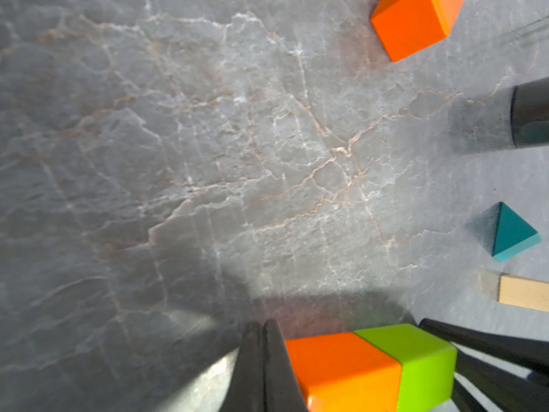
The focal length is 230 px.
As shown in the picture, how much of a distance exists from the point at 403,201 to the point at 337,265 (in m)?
0.07

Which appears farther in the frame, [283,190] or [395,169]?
[395,169]

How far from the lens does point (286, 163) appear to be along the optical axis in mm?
107

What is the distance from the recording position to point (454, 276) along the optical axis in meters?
0.21

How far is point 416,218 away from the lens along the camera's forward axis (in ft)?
0.57

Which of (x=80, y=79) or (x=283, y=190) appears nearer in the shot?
(x=80, y=79)

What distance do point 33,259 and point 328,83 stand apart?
13.3 centimetres

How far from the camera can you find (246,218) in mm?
96

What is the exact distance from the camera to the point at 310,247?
117 mm

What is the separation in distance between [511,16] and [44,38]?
1.306ft

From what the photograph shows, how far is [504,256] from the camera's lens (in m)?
0.27

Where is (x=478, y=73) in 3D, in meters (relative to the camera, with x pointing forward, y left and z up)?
(0.220, -0.180, 0.110)

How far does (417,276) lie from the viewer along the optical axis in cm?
17.7

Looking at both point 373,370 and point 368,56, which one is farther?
point 368,56

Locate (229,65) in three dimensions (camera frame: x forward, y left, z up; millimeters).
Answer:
(89, 18, 52)

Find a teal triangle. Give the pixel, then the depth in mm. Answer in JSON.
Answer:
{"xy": [509, 231], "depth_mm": 257}

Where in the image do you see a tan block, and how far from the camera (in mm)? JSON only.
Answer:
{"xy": [526, 294], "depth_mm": 275}

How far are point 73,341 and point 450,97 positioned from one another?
10.38 inches

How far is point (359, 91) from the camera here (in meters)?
0.13
